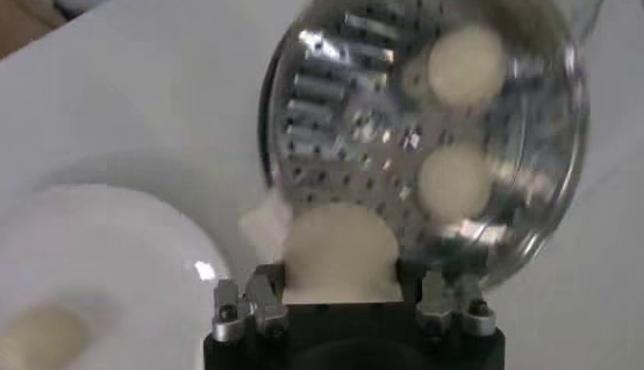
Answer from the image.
Is the steamer at x=331, y=94 further away from the camera than the spot at x=446, y=334? Write 1 for yes and 0 for no.
1

